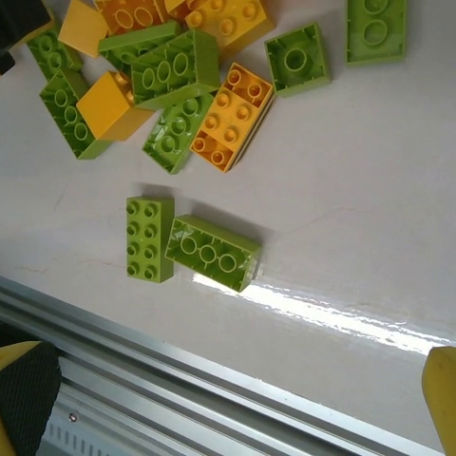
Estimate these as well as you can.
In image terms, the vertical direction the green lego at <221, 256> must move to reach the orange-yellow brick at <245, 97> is up.
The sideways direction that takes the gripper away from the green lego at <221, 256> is right.
